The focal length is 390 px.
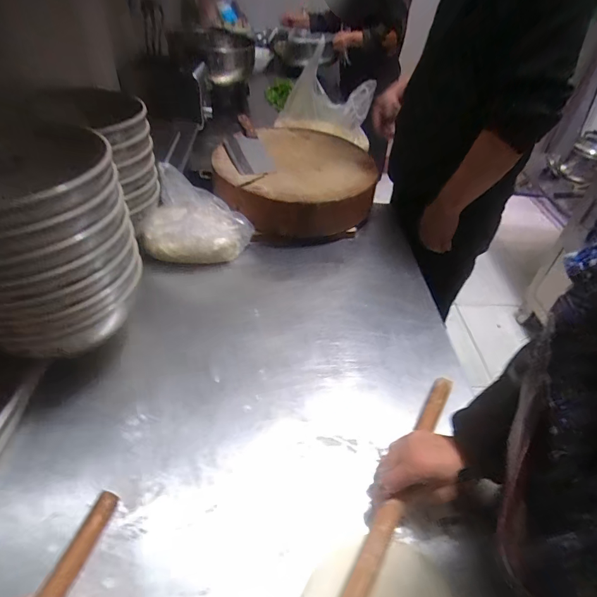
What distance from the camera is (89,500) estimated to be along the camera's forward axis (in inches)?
18.53

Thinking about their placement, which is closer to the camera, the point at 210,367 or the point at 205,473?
the point at 205,473

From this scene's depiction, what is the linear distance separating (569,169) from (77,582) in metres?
2.16

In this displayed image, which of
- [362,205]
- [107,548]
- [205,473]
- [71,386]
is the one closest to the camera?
[107,548]

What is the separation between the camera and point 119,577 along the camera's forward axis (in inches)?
16.61

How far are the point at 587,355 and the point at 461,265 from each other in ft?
2.92

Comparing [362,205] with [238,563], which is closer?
[238,563]

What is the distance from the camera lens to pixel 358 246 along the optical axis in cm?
91.5

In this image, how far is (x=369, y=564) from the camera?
15.85 inches

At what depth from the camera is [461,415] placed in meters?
0.50

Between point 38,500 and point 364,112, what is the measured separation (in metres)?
1.20

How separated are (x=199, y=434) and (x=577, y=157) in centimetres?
197.2

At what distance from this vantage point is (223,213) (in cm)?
83.4

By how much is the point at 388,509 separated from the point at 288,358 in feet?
0.92

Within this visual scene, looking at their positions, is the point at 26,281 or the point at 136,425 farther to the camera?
the point at 136,425

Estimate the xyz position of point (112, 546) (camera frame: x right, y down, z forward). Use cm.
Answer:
(-20.9, 27.8, 43.9)

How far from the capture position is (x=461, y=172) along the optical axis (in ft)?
2.62

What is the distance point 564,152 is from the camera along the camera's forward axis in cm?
171.7

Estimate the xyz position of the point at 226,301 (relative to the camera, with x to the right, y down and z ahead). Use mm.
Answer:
(-141, 7, 759)

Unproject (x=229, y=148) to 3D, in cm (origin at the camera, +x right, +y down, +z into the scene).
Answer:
(-17.2, -37.3, 97.1)

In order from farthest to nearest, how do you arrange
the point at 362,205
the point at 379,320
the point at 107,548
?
the point at 362,205 > the point at 379,320 > the point at 107,548

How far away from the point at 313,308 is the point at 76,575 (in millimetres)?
509

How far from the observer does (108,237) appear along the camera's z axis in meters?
0.50
